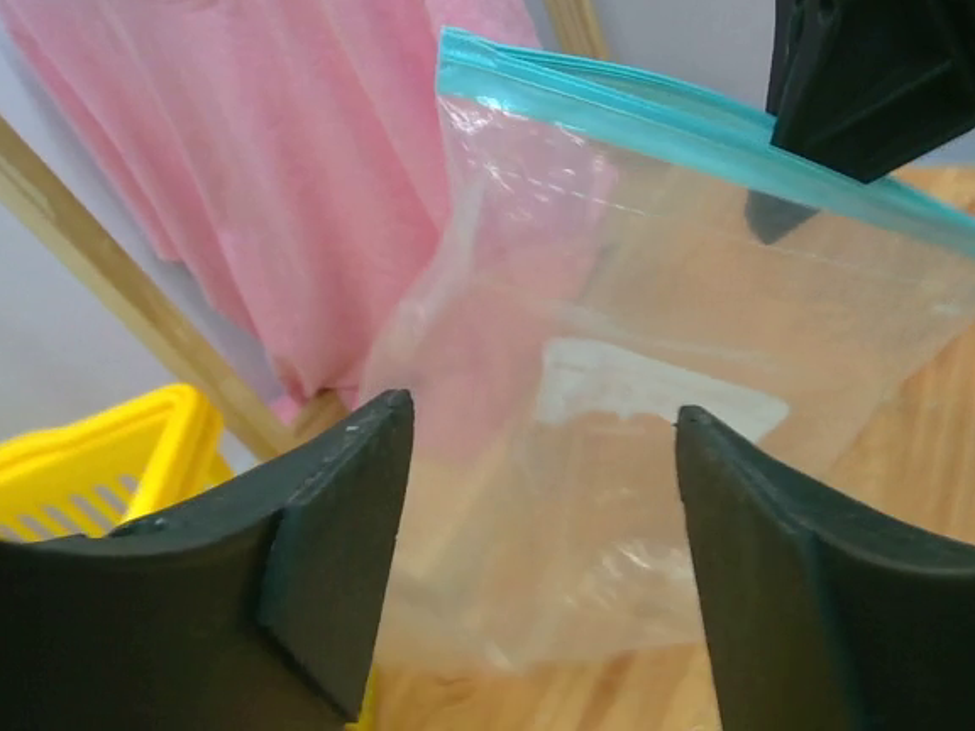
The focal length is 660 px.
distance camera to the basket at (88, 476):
34 centimetres
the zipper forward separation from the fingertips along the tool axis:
11 centimetres
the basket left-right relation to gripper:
Left
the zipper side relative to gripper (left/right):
Right
